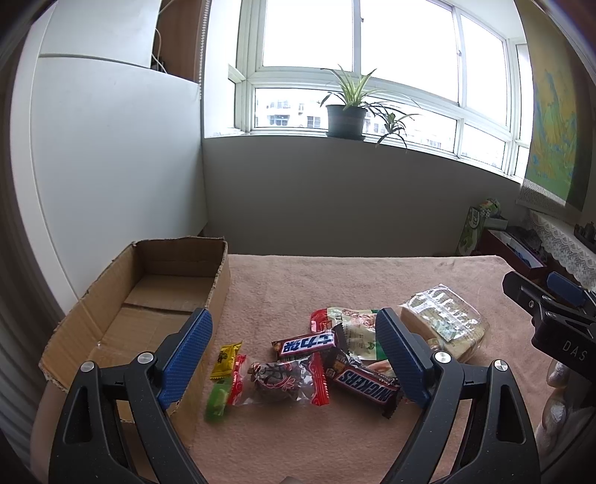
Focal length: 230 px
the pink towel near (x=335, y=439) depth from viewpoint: 5.4 inches
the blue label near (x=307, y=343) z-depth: 8.3 inches
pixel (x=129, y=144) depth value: 12.7 inches
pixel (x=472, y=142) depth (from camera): 51.4 inches
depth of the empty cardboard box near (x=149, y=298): 10.6 inches
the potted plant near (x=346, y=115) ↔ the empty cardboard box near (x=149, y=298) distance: 29.2 inches
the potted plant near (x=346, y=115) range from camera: 25.8 inches
